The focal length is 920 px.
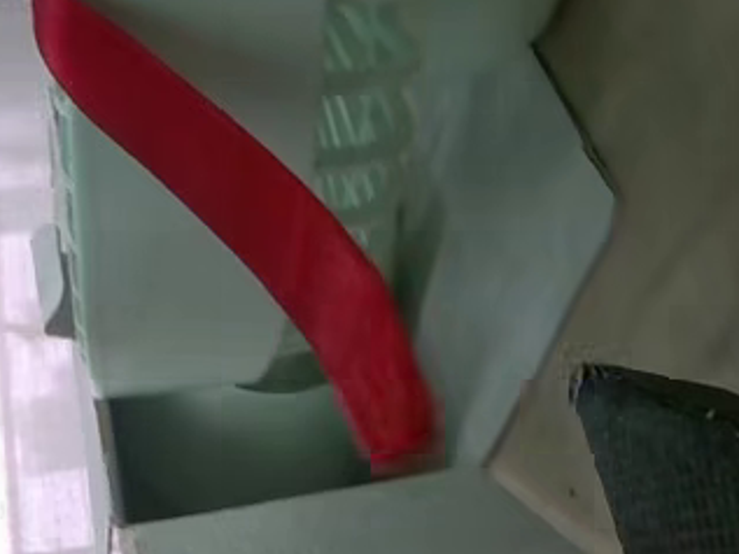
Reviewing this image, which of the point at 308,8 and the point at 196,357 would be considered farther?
the point at 196,357

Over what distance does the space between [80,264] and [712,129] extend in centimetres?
8.2

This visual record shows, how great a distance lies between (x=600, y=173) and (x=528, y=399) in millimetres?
50

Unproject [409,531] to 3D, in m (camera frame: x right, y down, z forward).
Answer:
(0.007, 0.050, 0.180)

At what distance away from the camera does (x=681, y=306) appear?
12.7 cm

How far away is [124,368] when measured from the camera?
0.459 ft

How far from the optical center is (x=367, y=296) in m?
0.12

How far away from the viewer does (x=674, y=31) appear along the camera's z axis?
123 millimetres

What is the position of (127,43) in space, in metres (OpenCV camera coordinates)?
(-0.027, -0.026, 0.099)

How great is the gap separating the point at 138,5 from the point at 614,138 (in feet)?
0.23

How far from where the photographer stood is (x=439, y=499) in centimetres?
18.9

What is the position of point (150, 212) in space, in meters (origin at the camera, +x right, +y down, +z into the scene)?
(-0.029, -0.009, 0.118)

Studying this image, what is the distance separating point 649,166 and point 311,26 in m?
0.05

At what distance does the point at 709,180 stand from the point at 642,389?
0.04 meters

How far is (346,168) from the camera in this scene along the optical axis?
0.14 meters

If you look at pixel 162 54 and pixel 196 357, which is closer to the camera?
pixel 162 54

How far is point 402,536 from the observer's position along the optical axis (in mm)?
178

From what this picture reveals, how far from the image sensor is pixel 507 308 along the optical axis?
0.587 feet

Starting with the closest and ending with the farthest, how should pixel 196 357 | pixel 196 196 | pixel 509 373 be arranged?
1. pixel 196 196
2. pixel 196 357
3. pixel 509 373

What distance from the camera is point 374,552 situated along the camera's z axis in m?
0.17

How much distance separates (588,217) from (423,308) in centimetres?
6.9

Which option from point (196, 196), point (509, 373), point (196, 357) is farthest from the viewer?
point (509, 373)

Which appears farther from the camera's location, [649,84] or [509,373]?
[509,373]
